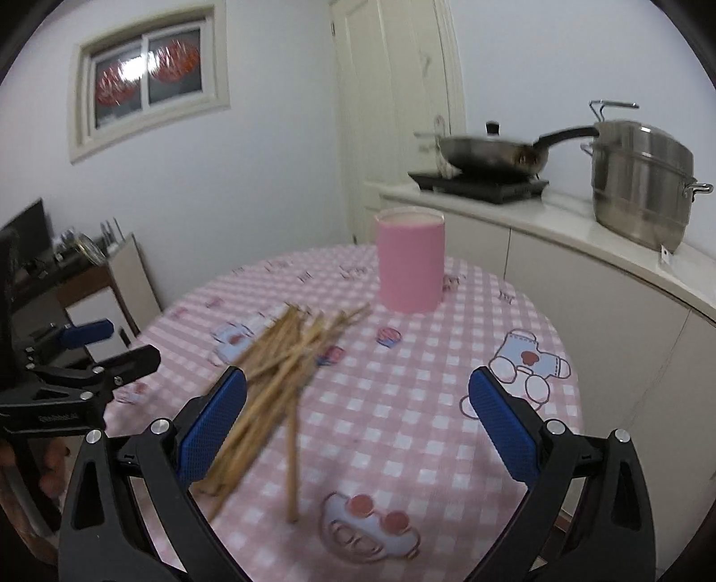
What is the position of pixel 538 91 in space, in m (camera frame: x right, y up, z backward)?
(0.588, 0.651, -0.570)

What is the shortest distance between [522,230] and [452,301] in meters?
0.23

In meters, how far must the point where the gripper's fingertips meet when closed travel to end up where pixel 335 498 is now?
0.10

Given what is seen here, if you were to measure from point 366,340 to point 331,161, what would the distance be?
1.68m

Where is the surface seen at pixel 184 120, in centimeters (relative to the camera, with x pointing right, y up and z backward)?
(-96.3, 95.6, -110.1)

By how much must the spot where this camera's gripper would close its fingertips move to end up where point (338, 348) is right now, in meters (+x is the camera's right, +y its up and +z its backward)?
(-0.020, -0.022, -0.156)

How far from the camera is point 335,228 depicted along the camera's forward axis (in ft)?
6.24

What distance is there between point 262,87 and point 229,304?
1.55 metres

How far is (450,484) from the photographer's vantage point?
0.14 meters

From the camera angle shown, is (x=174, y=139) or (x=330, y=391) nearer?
(x=330, y=391)

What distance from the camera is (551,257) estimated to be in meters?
0.39

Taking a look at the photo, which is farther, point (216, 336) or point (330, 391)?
point (216, 336)

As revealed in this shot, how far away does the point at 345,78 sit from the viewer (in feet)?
4.32

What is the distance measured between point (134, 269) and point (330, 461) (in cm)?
138.3

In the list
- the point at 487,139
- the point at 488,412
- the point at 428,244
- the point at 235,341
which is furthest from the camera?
the point at 487,139

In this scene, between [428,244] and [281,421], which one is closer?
[281,421]

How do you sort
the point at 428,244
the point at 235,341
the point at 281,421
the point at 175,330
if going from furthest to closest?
the point at 175,330 > the point at 235,341 > the point at 428,244 > the point at 281,421

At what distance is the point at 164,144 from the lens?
3.604 feet

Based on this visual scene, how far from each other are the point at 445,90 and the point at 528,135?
1.327 ft

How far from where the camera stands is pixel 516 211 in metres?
0.48

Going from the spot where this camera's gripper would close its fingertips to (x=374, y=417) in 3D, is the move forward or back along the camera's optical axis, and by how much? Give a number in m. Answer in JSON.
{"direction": "forward", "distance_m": 0.076}

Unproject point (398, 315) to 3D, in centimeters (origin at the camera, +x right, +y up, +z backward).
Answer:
(4.9, -2.8, -32.6)

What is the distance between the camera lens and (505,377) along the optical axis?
0.725 feet

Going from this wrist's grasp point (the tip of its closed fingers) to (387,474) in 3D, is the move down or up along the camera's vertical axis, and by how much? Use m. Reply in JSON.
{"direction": "down", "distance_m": 0.089}

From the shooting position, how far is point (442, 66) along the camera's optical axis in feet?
2.65

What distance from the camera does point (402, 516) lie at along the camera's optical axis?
0.13 meters

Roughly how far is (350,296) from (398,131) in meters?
1.16
